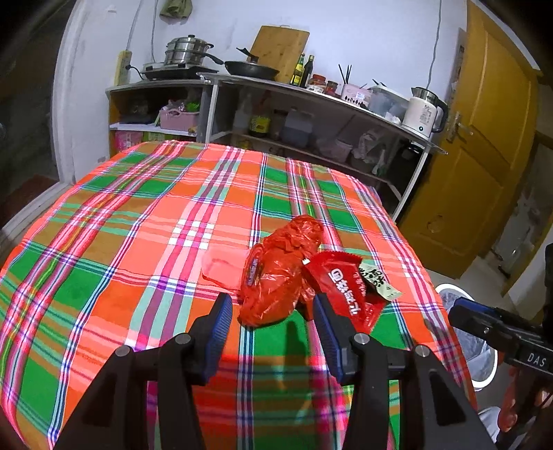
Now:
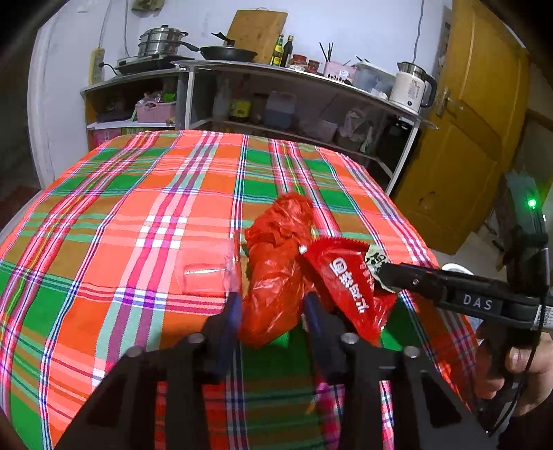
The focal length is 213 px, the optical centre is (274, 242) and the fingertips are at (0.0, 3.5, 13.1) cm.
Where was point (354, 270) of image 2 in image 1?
[349, 279]
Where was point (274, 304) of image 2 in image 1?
[274, 293]
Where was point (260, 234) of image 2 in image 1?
[274, 242]
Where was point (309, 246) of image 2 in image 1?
[312, 257]
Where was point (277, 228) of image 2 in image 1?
[289, 238]
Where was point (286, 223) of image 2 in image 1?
[297, 237]
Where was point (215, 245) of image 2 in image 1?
[238, 249]
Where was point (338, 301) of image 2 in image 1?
[333, 303]
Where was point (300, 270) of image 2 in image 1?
[300, 274]
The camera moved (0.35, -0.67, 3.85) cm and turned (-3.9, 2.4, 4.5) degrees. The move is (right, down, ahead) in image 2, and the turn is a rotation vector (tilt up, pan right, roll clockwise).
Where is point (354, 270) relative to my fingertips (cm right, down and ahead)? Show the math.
Same point in image 1: (349, 279)
Lens distortion: small
With the camera's turn undone = (349, 279) rotated by (3.9, -2.4, -4.5) degrees = (341, 258)
Disparity in x = 341 - 354 = -13 px
Pixels from centre = 341 - 274 = 67 px
Depth = (focal length * move right - pixels from centre * move ahead) / disparity = (213 * 0.35 - 67 * 3.85) / (-13) = (74.55 - 257.95) / (-13) = -183.4 / (-13) = 14.1 cm
Right of the camera: about 5.7 cm
Down from the camera: about 2.0 cm
From the fingertips = (right, down, depth) - fingertips = (5.7, 2.0, 14.1) - (0.0, 3.5, 13.1) = (5.7, -1.5, 1.0) cm
Between the fingers? no
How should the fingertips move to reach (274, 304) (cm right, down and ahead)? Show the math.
Same point in image 1: (274, 293)
Lens distortion: small
With the camera's turn undone = (274, 293) rotated by (3.9, -2.4, -4.5) degrees = (269, 278)
Disparity in y = 278 - 304 = -26 px
Pixels from centre = 278 - 242 = 36 px
Depth = (focal length * move down - pixels from centre * move ahead) / disparity = (213 * (-0.67) - 36 * 3.85) / (-26) = (-142.71 - 138.6) / (-26) = -281.31 / (-26) = 10.8 cm
Right of the camera = (x - centre x) * depth / focal length = (274 - 274) * 10.8 / 213 = 0.0 cm
Down from the camera = (y - centre y) * depth / focal length = (304 - 242) * 10.8 / 213 = 3.1 cm
From the fingertips = (right, down, depth) - fingertips = (0.0, 3.1, 10.8) - (0.0, 3.5, 13.1) = (0.0, -0.4, -2.3) cm
Between the fingers? yes
